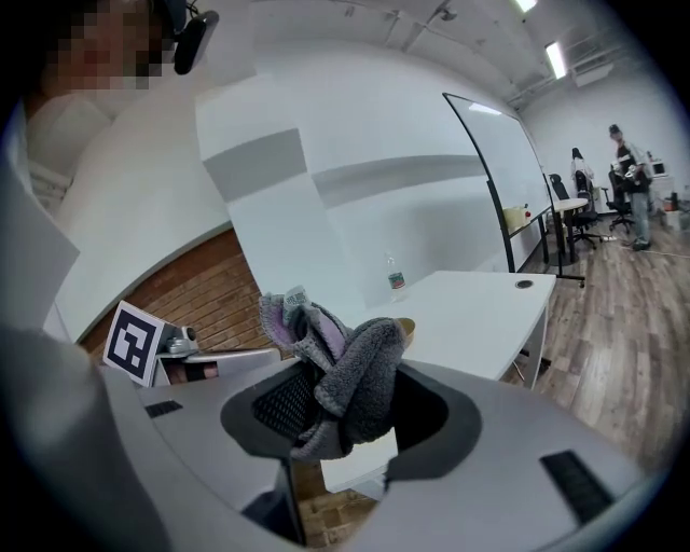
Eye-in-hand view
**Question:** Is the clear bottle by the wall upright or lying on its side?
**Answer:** Upright

**Question:** is the grey cloth at pixel (352, 372) closer than 16 cm to the camera
**Answer:** Yes

**Question:** Based on this photo, what's the distance between the spot at (231, 267) and the grey cloth at pixel (352, 372)?
**Answer:** About 94.6 cm

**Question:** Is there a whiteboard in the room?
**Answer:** Yes, there is a whiteboard on a stand near the wall.

**Question:** Compute the depth of the spot at (418, 286) in camera coordinates.
**Answer:** About 79.1 cm

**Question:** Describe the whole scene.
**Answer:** A gripper holds a bunched-up fuzzy fabric item in a white-walled room with a wood-look floor. Behind it are a white table, a clear bottle and a whiteboard on a stand. People and black office chairs are visible in the background on the right, and another person is partly in view at the left edge.

